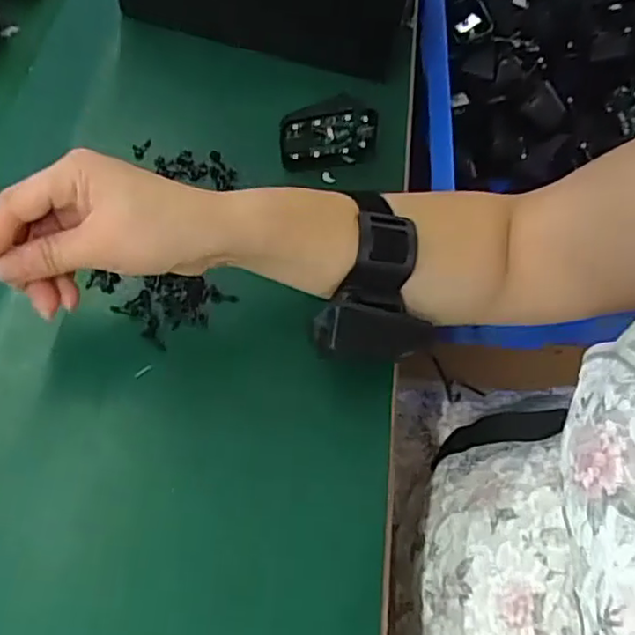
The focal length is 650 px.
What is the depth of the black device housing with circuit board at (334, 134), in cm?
47.2
